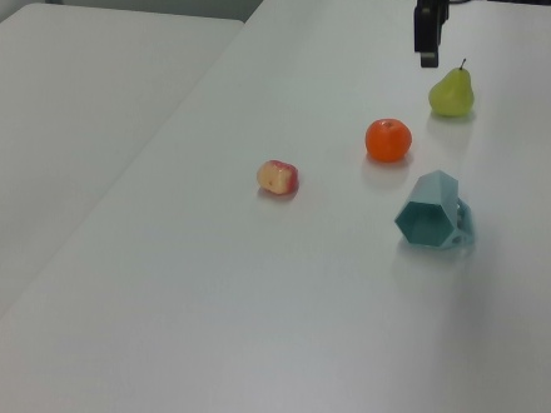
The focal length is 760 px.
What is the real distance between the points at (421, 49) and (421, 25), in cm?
3.2
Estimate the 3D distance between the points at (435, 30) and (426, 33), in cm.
1.1
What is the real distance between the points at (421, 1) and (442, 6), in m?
0.031
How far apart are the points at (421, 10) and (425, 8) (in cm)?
0.5
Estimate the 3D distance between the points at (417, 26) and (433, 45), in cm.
3.1
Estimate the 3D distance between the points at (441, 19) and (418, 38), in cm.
4.1
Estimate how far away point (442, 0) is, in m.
0.916
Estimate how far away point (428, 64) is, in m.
0.958
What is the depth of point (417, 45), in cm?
91.7
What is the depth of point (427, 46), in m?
0.916
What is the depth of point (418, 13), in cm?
88.7
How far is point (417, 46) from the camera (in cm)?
91.8
